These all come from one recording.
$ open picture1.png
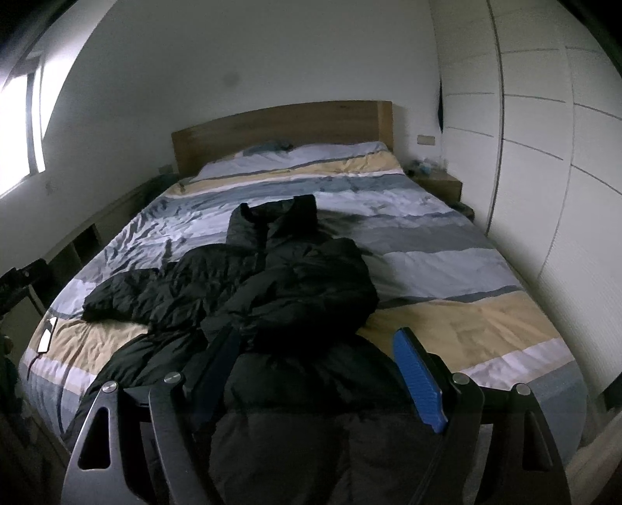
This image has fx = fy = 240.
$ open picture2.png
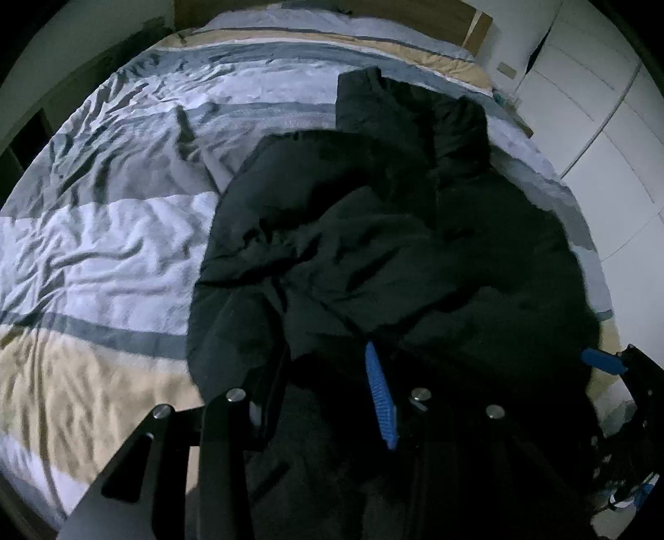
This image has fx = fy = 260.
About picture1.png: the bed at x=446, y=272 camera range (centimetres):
54.2
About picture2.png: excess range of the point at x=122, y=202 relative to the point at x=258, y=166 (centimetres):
4.6
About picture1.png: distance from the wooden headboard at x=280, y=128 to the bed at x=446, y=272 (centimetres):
169.8
